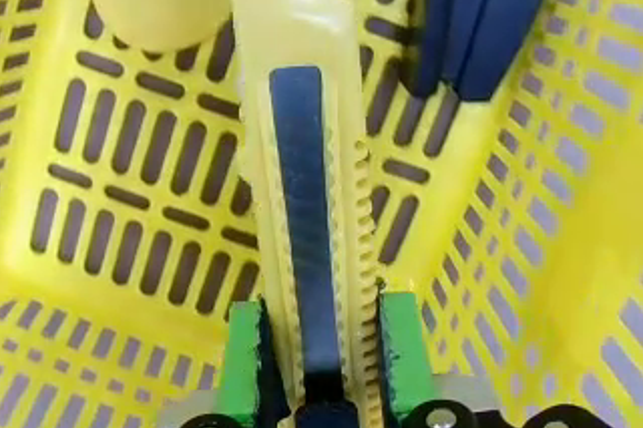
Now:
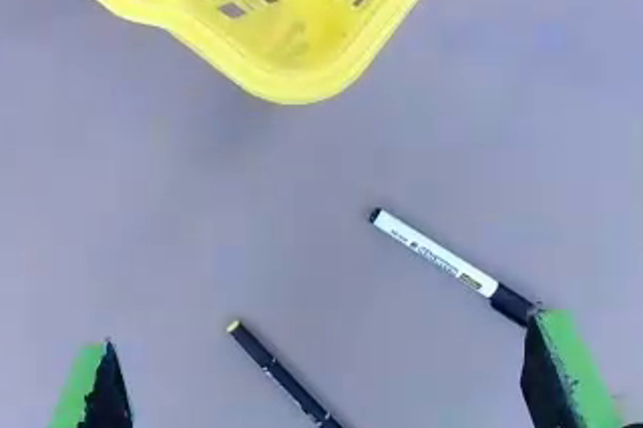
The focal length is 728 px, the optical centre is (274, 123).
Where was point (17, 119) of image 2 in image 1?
out of view
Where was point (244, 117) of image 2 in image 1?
out of view
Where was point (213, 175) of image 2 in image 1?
out of view
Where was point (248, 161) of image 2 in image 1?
out of view
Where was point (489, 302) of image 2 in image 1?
out of view
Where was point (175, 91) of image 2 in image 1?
out of view
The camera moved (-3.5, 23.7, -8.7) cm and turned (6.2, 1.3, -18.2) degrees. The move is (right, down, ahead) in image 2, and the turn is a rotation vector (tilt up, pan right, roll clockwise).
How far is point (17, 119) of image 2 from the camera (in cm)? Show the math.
In image 1: out of view, so can't triangulate
Depth ≈ 44.1 cm
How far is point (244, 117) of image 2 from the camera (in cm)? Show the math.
In image 1: out of view, so can't triangulate
Depth ≈ 42.7 cm
